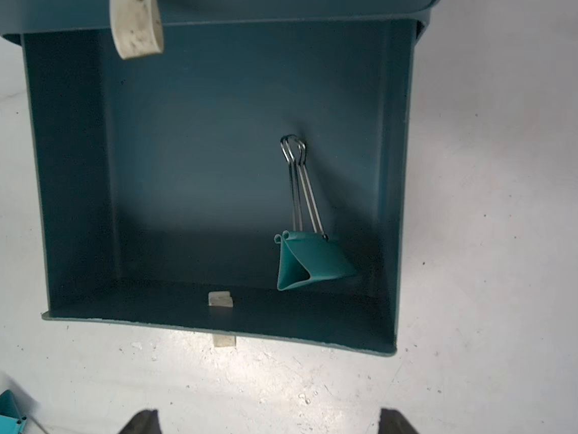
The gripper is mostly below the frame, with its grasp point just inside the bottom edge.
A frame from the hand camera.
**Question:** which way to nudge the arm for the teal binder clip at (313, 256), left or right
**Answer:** right

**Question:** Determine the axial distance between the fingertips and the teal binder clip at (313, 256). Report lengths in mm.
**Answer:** 102

